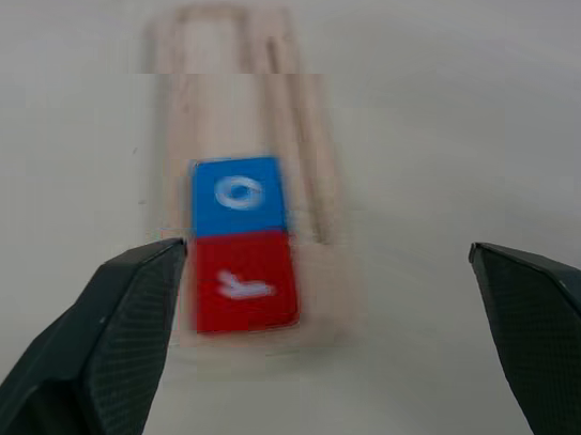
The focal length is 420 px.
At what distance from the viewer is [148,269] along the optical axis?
7.7cm

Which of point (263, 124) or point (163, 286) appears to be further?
point (263, 124)

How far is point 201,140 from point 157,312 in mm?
121

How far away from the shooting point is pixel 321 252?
0.157 meters

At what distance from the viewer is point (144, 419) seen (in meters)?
0.076

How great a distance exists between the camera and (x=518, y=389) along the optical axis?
0.081 metres

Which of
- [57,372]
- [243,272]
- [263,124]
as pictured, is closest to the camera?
[57,372]

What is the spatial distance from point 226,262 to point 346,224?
0.169 feet

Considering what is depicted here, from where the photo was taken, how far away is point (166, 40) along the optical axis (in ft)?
0.737

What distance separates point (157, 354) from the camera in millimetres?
80

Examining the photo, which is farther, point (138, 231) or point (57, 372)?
point (138, 231)

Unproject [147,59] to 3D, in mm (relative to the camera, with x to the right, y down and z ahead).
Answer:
(-72, -80, 216)

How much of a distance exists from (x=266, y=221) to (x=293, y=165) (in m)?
0.045

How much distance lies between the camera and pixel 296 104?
20.3 cm

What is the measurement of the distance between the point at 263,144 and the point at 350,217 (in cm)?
5.3

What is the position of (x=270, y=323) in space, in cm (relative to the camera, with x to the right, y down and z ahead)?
(-0.6, 3.2, 12.7)

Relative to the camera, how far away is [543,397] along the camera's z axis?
2.81 inches
